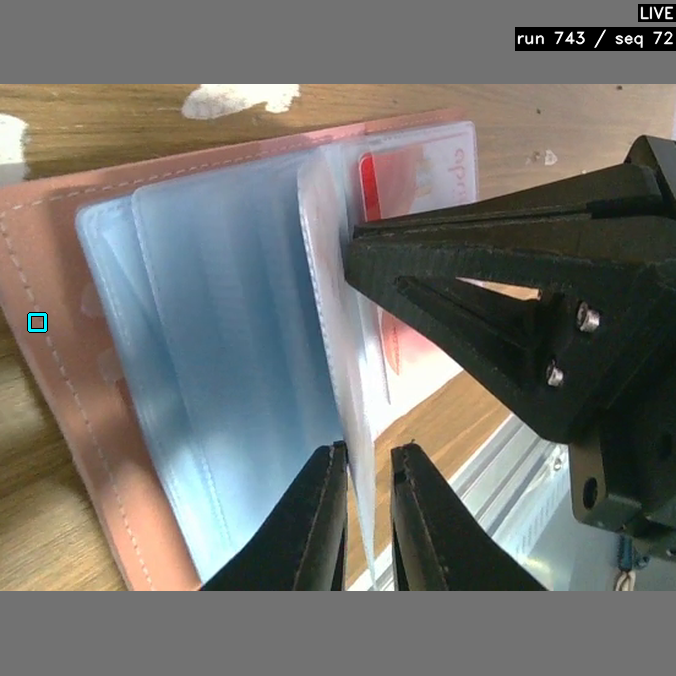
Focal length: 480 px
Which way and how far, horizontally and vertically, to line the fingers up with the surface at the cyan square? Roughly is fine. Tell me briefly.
60 millimeters left and 32 millimeters up, roughly.
